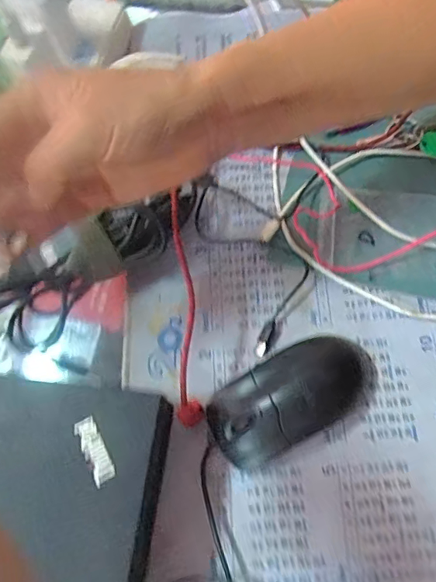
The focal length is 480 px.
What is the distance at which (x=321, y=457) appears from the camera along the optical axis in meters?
0.317

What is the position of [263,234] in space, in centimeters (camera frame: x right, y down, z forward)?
(3.4, -4.3, 36.2)

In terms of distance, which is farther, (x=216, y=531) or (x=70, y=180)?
(x=216, y=531)

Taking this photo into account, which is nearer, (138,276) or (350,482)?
(350,482)

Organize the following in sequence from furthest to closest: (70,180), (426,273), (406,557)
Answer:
1. (426,273)
2. (406,557)
3. (70,180)

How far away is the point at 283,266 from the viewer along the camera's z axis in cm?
35.5

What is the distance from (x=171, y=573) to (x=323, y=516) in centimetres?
9.8

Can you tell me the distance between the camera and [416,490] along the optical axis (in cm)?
30.5

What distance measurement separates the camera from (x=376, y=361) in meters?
0.332

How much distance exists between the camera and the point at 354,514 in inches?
12.03

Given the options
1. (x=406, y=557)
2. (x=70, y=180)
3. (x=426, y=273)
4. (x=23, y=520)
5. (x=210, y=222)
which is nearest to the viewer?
(x=70, y=180)

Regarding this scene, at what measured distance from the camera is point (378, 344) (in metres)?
0.335

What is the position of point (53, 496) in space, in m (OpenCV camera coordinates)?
(-0.087, 0.109, 0.269)

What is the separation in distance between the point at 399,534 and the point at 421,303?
0.151 metres

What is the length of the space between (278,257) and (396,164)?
0.123 m

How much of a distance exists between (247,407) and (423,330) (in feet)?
0.447

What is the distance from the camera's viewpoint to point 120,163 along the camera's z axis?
0.218 m

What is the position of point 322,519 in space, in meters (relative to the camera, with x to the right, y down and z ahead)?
(0.066, 0.143, 0.306)

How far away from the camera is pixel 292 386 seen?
305mm

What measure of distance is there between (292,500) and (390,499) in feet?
0.204

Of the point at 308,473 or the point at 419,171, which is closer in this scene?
the point at 308,473

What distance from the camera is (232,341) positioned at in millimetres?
345

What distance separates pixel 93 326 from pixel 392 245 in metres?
0.319
